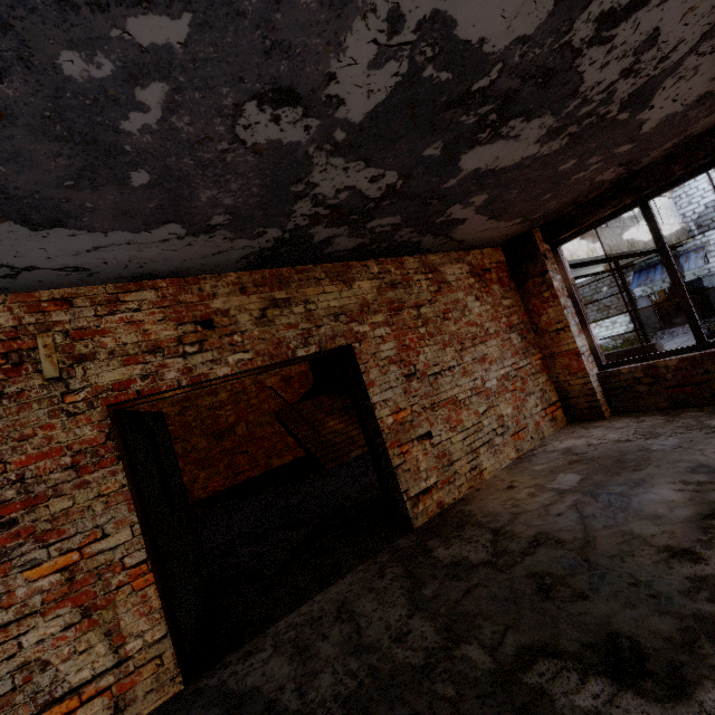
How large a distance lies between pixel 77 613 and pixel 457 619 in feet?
8.56

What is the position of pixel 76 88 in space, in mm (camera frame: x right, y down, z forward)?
(-1136, -1086, 1445)

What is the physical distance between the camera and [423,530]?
3.89m

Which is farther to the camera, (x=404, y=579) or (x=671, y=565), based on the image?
(x=404, y=579)

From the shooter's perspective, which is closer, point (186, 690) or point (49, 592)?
point (49, 592)

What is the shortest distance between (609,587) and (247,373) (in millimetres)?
3318

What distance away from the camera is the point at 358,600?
3014 millimetres

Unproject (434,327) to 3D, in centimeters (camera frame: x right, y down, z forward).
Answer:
(105, -41, 491)

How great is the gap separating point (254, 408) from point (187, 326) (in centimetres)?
949

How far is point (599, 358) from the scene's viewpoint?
5668mm

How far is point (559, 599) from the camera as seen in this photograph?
2.29m

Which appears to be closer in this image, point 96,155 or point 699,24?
point 96,155

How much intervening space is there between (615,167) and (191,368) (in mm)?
5274

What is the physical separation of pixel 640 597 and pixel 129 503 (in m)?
3.50

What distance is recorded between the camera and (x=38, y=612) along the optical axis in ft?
7.79

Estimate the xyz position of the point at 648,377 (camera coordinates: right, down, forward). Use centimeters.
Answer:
(416, 28, 511)

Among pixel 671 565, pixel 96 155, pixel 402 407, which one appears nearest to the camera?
pixel 96 155

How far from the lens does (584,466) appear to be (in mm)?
4113

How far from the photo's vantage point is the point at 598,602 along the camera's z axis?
2168 millimetres

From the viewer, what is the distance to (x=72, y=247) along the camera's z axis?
7.90 ft

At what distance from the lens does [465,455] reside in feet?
15.2

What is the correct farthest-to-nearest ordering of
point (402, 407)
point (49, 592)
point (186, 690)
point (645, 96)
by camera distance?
point (402, 407)
point (645, 96)
point (186, 690)
point (49, 592)

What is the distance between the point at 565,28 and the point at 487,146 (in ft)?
3.08
